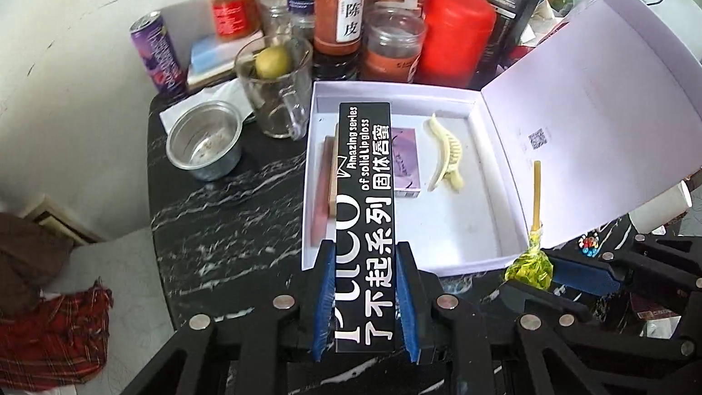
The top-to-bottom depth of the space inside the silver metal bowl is 54 mm.
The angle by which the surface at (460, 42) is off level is 90 degrees.
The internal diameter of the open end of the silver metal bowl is 90 mm.
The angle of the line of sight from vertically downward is 26 degrees.
